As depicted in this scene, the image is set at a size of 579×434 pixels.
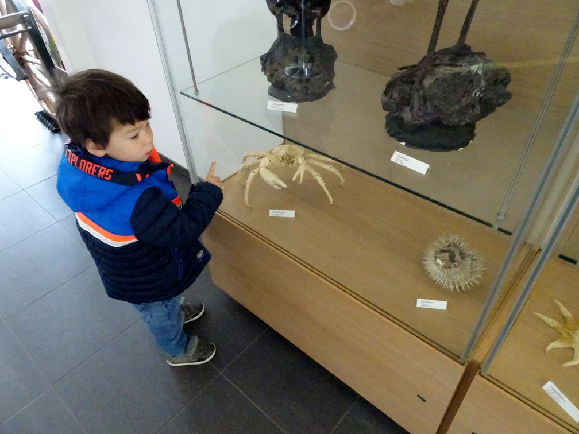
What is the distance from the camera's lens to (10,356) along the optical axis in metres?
1.61

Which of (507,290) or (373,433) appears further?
(373,433)

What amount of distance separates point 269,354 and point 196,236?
724mm

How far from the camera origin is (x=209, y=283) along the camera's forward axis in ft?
6.14

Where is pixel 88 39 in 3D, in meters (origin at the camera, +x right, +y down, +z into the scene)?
(-1.19, -1.05, 2.30)

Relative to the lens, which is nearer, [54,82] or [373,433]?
[54,82]

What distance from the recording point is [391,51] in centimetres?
104

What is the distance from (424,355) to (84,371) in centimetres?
131

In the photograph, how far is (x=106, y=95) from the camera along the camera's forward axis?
90 centimetres

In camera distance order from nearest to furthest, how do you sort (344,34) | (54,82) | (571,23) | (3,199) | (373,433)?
1. (571,23)
2. (54,82)
3. (344,34)
4. (373,433)
5. (3,199)

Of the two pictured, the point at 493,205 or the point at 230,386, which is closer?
the point at 493,205

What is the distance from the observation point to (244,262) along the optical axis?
54.3 inches

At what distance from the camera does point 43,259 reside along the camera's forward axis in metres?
2.01

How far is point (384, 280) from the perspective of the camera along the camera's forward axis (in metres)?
1.08

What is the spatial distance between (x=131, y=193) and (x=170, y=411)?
88 centimetres

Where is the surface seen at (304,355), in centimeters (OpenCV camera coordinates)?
(6, 55, 156)

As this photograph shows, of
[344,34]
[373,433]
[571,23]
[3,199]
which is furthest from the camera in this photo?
[3,199]

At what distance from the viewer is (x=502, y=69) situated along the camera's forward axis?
2.65 ft

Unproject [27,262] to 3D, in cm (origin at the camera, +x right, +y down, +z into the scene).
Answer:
(-134, 23, 200)

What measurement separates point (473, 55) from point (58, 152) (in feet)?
9.21

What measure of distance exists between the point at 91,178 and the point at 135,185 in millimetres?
100

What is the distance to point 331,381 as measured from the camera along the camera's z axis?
4.85 ft

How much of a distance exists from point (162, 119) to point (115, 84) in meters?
1.45
